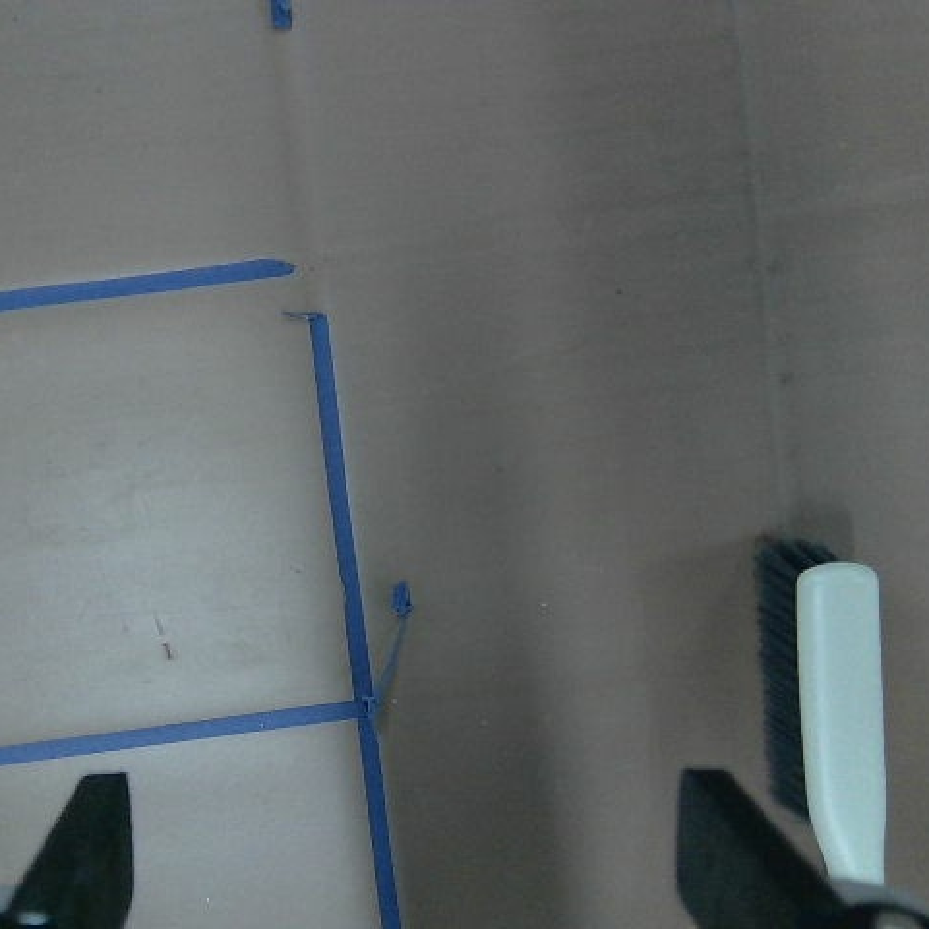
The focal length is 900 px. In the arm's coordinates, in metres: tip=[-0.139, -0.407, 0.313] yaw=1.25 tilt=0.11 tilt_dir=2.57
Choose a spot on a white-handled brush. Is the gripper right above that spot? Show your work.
White-handled brush: pixel (840, 719)
Going straight down, the gripper lands at: (354, 572)
Gap right in the image ≈ 0.231 m
Gap up in the image ≈ -0.070 m
Image right, in the arm's axes = (cos(yaw), sin(yaw)) = (cos(1.25), sin(1.25)) = (0.315, 0.949)
Image up, in the arm's axes = (-sin(yaw), cos(yaw)) = (-0.949, 0.315)
Move = gap right × image right + gap up × image up = 0.231 × (0.315, 0.949) + (-0.070) × (-0.949, 0.315) = (0.139, 0.197) m
Goal = tip + move = (-0.139, -0.407) + (0.139, 0.197) = (0.000, -0.210) m
Distance to move = √(0.139² + 0.197²) = 0.241 m
Lined up (within 0.02 m)? 0.241 ≥ 0.02, so no
